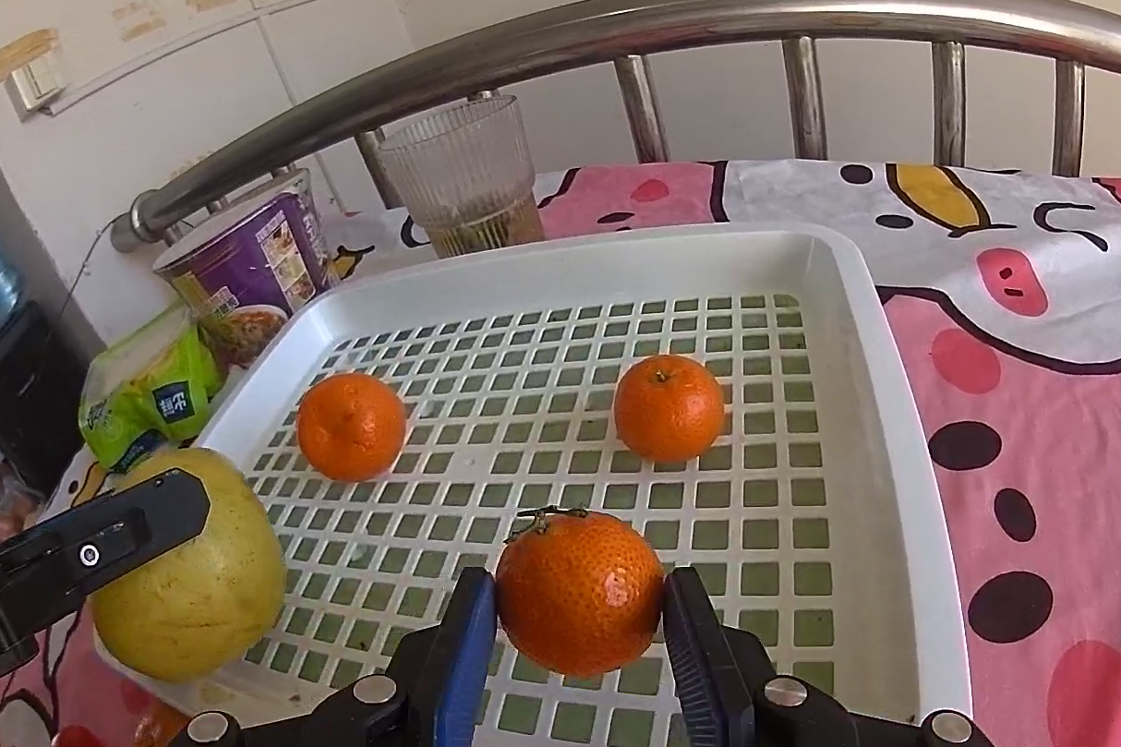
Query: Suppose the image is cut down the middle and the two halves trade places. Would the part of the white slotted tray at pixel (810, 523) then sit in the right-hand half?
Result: no
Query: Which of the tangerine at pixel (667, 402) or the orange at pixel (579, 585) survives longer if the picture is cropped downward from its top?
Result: the orange
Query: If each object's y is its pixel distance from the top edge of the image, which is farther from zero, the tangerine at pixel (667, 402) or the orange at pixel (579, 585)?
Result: the orange
